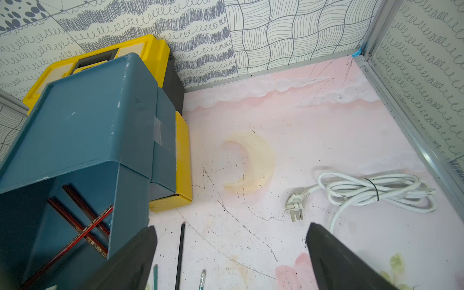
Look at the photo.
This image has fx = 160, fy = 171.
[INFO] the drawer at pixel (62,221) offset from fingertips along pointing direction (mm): 102
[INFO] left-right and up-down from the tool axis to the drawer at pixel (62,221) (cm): left by 24.9, down by 11.7
